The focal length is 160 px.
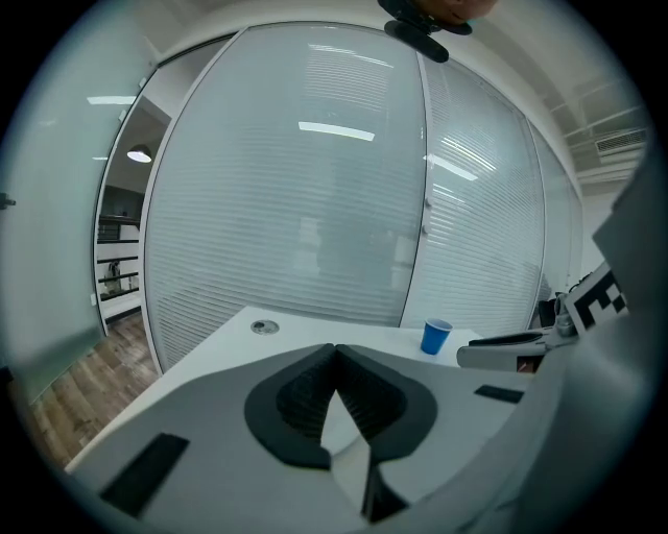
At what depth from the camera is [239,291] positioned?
1.530ft

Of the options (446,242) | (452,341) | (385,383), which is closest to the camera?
(385,383)

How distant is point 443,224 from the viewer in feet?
1.574

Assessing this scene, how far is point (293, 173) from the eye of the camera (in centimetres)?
43.4

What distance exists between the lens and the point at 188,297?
46.0 cm

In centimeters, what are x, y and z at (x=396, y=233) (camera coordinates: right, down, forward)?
(20.0, -10.5, 47.1)

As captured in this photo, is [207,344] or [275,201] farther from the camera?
[275,201]

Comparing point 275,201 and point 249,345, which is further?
point 275,201

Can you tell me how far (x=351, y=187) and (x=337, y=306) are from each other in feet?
1.221

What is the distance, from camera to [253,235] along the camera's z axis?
0.449 m

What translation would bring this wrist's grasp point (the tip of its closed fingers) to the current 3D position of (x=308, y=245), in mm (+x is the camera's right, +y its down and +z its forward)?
(-80, -115, 351)

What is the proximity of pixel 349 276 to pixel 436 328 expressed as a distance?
0.903 feet

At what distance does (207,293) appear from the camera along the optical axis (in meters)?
0.462

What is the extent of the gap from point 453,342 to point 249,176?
80.1cm

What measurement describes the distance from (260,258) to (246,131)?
451mm

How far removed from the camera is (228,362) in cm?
20.1

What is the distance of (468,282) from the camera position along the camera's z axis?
0.518 m

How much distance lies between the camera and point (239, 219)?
44.1cm

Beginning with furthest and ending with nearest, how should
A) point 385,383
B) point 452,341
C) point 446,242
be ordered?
point 446,242 > point 452,341 > point 385,383

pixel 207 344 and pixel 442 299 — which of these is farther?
pixel 442 299

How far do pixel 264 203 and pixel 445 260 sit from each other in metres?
0.638

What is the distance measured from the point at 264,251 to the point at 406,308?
493mm

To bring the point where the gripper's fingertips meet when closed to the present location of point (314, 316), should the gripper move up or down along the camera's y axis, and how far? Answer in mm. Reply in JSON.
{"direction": "down", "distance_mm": 108}

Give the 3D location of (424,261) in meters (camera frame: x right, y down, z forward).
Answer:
(0.308, -0.016, 0.485)

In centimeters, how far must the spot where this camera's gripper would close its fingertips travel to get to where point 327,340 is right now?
24.8

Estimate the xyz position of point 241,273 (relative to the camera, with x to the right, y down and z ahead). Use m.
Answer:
(-0.290, 0.025, 0.461)

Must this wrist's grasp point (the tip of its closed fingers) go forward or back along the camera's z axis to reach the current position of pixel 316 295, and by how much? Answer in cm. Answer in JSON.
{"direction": "forward", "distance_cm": 37.0}
